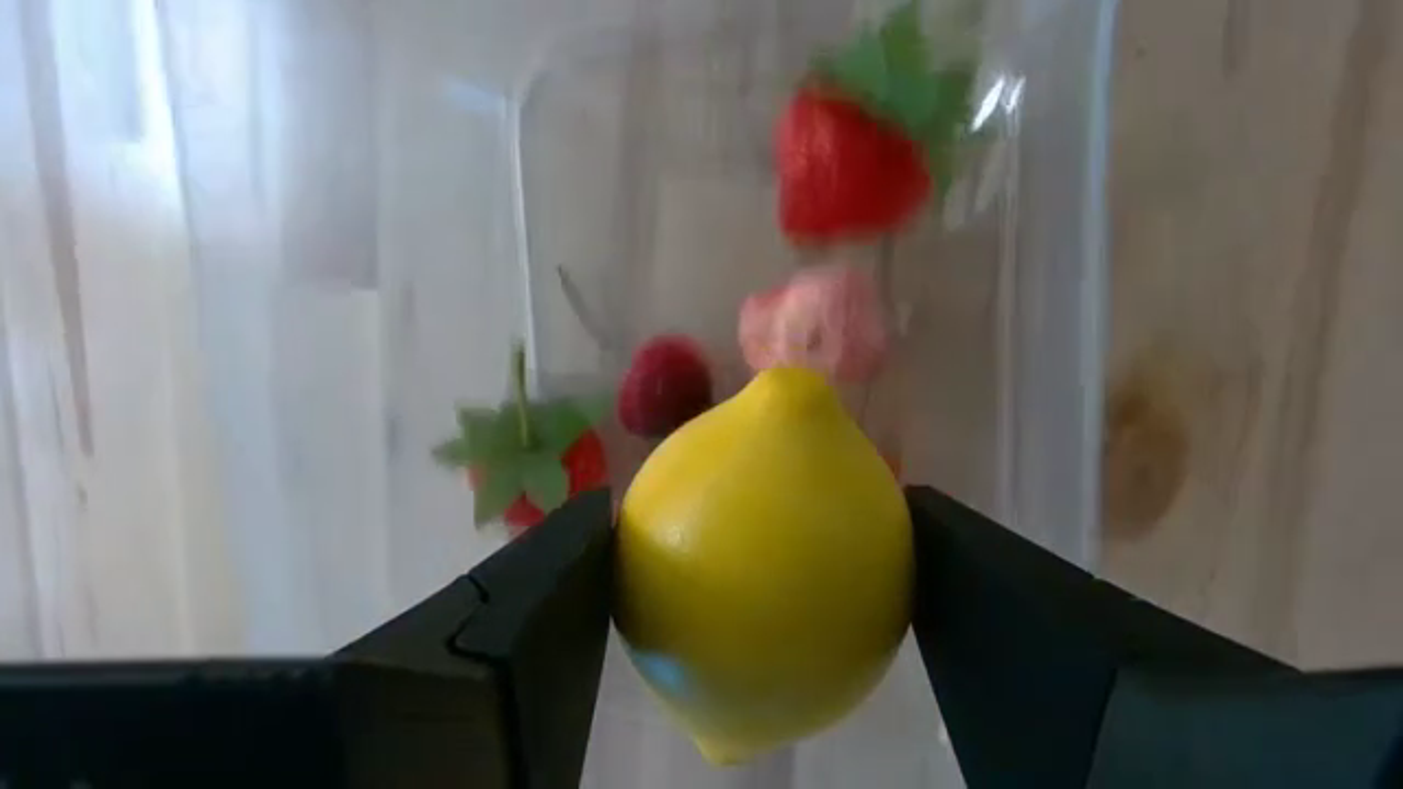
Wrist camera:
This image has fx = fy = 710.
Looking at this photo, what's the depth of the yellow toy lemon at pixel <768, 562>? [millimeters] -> 85 mm.
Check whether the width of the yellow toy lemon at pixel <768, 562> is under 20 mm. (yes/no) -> No.
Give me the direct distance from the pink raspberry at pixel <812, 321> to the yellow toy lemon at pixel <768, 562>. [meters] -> 0.061 m.
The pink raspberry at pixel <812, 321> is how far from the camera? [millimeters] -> 134 mm.
